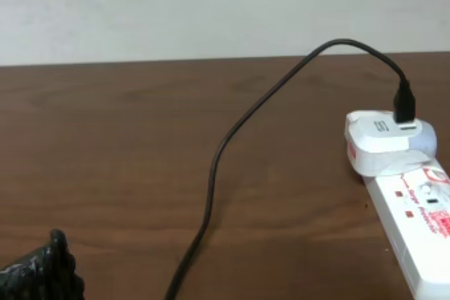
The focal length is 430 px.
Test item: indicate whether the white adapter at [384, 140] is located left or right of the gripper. Right.
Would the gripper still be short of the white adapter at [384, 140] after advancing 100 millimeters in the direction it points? Yes.
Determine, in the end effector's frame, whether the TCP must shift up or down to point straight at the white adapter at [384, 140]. Down.
